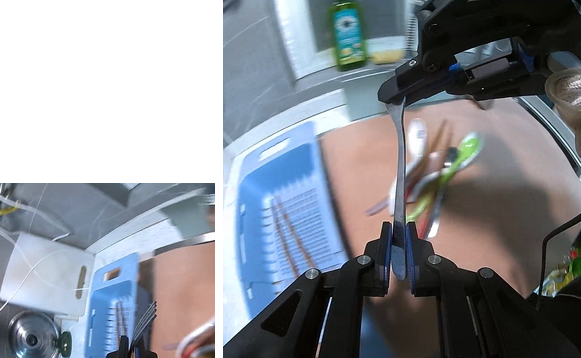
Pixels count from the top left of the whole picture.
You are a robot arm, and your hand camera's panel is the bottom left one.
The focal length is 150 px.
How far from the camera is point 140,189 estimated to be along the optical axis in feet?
1.300

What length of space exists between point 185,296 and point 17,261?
0.567 metres

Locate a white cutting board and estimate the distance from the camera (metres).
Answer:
(44, 276), 0.537 metres

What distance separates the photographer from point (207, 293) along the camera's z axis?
0.197 metres

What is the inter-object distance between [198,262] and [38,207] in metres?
0.483

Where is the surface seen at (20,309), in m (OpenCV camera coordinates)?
(-0.468, 0.177, 0.669)

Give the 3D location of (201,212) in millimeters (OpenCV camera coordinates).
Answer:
(172, -124, 231)

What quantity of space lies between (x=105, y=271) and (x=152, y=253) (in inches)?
5.19

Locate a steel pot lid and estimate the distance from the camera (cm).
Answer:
[31, 339], 60.6 cm

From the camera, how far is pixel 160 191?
1.048 feet

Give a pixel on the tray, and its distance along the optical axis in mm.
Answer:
[106, 312], 416 mm

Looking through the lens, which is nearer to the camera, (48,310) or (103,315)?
(103,315)

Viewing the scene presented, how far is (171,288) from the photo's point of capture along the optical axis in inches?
10.48

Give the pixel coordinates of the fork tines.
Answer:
[144, 320]

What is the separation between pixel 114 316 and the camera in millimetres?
404

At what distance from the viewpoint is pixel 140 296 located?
289 millimetres

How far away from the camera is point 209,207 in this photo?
0.435 feet

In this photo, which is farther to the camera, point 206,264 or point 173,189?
point 173,189

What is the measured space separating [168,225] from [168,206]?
132 millimetres

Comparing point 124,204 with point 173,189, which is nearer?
point 173,189

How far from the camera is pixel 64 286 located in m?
0.565
